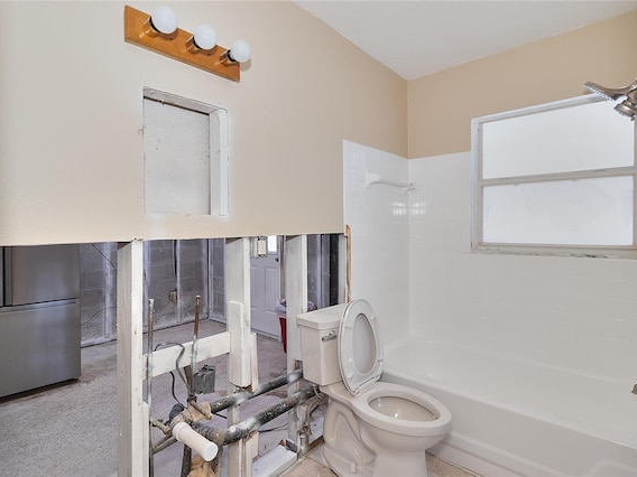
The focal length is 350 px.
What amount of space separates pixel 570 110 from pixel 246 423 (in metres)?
2.57

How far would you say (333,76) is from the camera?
2.14 metres

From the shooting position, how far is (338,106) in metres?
2.18

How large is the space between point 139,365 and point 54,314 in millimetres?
2094

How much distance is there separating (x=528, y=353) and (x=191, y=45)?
2.56 metres

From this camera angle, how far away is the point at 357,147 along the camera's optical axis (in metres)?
2.32

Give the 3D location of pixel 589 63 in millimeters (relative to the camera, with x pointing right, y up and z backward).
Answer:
(1598, 1035, -2044)

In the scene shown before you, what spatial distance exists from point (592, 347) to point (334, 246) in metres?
1.65

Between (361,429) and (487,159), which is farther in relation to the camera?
(487,159)

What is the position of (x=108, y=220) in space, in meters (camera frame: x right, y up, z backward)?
(-0.72, 0.06, -1.23)

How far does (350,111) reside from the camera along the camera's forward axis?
227cm

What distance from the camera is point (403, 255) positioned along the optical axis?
2772 millimetres

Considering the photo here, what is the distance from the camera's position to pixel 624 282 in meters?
1.95

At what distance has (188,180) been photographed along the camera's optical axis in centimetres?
156

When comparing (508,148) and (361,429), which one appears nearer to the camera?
(361,429)

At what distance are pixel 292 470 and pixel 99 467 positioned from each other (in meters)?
1.04

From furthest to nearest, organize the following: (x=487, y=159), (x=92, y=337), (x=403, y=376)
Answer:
(x=92, y=337), (x=487, y=159), (x=403, y=376)

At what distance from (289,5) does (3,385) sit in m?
3.24

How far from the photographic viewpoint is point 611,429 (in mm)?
1545

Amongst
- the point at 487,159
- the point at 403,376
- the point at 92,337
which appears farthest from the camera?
the point at 92,337

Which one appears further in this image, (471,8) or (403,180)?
(403,180)

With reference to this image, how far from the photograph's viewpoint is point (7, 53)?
40.8 inches

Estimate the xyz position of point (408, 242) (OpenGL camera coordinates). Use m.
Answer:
(0.73, -0.03, -2.84)
